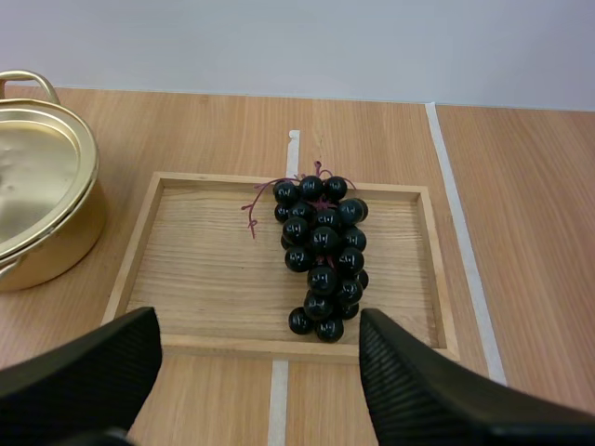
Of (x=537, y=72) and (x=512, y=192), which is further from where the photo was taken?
(x=537, y=72)

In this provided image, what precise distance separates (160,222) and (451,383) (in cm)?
30.5

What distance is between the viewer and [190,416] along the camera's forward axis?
0.25 meters

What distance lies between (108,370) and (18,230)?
22.2 cm

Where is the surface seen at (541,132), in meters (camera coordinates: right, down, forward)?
(0.281, -0.109, 0.417)

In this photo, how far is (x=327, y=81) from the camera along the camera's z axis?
1.374 ft

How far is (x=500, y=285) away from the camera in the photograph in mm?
312

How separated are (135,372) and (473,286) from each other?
288 millimetres

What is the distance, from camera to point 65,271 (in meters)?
0.30

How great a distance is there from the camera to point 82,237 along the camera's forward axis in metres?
0.30

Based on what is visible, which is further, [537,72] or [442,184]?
[537,72]

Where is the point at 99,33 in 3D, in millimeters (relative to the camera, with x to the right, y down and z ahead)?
(-213, -205, 381)

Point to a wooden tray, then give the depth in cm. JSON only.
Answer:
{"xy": [210, 274], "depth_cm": 30.2}

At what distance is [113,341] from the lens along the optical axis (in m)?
0.09

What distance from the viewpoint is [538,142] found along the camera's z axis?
1.338 feet

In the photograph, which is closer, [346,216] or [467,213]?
[346,216]

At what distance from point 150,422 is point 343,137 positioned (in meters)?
0.32

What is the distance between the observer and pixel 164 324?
0.913 feet
